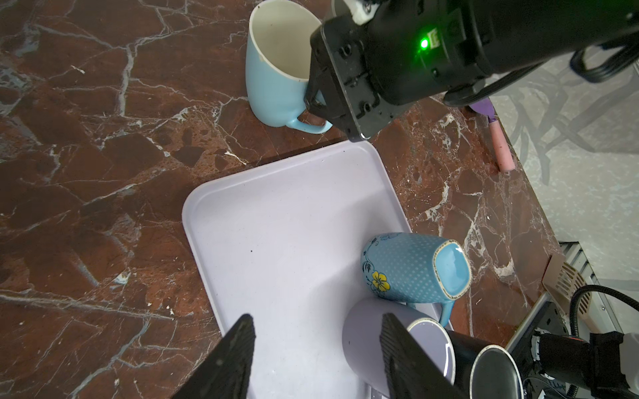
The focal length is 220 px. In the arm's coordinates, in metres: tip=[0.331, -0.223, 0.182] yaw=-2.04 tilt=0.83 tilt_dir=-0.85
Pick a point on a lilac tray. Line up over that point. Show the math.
Lilac tray: pixel (276, 213)
Going straight down, the gripper lands at: (257, 293)
Gap right in the picture: about 0.016 m
Gap up in the picture: about 0.083 m
Picture right, in the arm's axes = (cos(yaw), sin(yaw)) = (cos(-2.04), sin(-2.04)) = (-0.452, -0.892)
Picture up, in the arm's axes = (-sin(yaw), cos(yaw)) = (0.892, -0.452)
Move = gap right * picture right + gap up * picture up = 0.016 * (-0.452, -0.892) + 0.083 * (0.892, -0.452) = (0.067, -0.052) m
Target = tip + move = (0.331, -0.223) + (0.067, -0.052) = (0.398, -0.275) m
Length of the move = sqrt(0.067^2 + (-0.052)^2) = 0.085 m
Lined up before the move (within 0.02 m)? 0.085 >= 0.02, so no
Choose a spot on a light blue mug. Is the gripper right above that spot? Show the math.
Light blue mug: pixel (273, 79)
Going straight down, the gripper lands at: (257, 293)
Gap right in the picture: about -0.012 m, ignoring height (the point only appears right of the landing spot because of the viewpoint)
Gap up in the picture: about 0.179 m
Picture right, in the arm's axes = (cos(yaw), sin(yaw)) = (cos(-2.04), sin(-2.04)) = (-0.452, -0.892)
Picture up, in the arm's axes = (-sin(yaw), cos(yaw)) = (0.892, -0.452)
Move = gap right * picture right + gap up * picture up = -0.012 * (-0.452, -0.892) + 0.179 * (0.892, -0.452) = (0.165, -0.070) m
Target = tip + move = (0.331, -0.223) + (0.165, -0.070) = (0.496, -0.293) m
Length of the move = sqrt(0.165^2 + (-0.070)^2) = 0.179 m
Lined up (within 0.02 m)? 0.179 >= 0.02, so no
